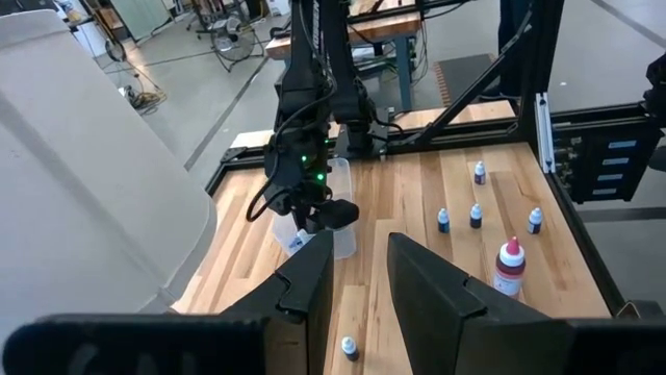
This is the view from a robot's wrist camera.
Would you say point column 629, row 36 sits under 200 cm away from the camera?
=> no
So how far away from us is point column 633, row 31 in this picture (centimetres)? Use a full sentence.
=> Measured from the camera, point column 633, row 31 is 282.3 cm away.
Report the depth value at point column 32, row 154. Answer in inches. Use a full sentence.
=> The distance from the camera to point column 32, row 154 is 8.1 in.
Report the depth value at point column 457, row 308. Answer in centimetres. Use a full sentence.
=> The depth of point column 457, row 308 is 6.2 cm.
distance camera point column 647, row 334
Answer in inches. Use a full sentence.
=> Point column 647, row 334 appears at a camera distance of 1.4 in.
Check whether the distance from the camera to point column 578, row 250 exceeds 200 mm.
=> yes
